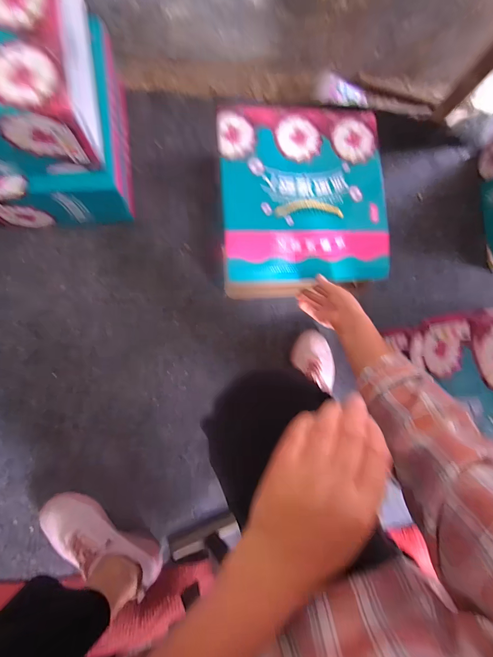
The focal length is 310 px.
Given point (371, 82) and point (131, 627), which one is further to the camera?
point (371, 82)

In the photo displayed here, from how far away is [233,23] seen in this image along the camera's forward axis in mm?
653

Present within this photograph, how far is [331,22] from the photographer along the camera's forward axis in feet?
2.215

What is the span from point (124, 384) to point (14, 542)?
36.0cm

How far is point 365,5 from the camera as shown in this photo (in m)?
0.645

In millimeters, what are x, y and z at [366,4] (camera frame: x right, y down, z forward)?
(252, -678, 644)

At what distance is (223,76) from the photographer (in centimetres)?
75.3

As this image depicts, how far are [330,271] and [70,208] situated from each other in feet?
1.743

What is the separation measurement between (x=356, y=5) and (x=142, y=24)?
17.80 inches

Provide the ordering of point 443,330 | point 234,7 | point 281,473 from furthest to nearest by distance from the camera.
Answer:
point 234,7, point 443,330, point 281,473

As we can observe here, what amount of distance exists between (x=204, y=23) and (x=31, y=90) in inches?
17.82

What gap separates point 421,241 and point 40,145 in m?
0.852

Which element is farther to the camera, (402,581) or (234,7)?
(234,7)

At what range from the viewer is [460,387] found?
52.3 cm

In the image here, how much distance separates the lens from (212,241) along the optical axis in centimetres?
72.5

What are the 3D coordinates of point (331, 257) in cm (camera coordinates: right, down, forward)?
(17.0, -14.1, 61.4)

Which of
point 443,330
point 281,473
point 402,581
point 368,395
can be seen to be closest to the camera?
point 281,473

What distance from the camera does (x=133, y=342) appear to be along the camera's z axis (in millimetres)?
673

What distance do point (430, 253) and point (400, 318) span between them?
193 millimetres

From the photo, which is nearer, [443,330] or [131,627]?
[131,627]

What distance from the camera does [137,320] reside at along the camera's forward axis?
2.232 feet

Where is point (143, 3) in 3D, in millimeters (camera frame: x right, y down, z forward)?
(-206, -648, 613)

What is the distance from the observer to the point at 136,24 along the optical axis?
0.647 metres
